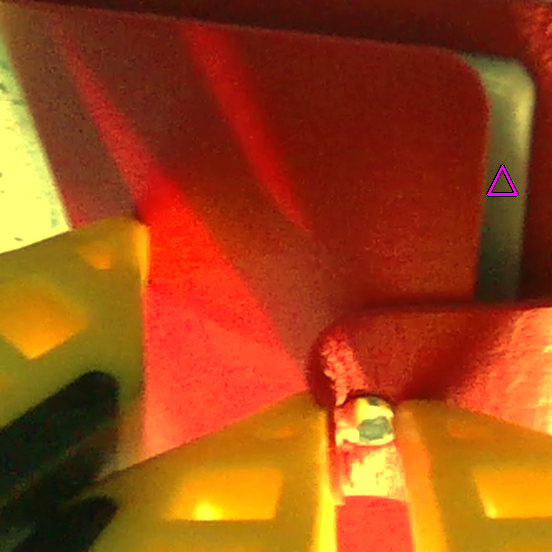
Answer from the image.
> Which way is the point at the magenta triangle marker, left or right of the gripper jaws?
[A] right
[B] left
A
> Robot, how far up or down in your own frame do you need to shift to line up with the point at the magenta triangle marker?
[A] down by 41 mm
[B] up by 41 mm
B
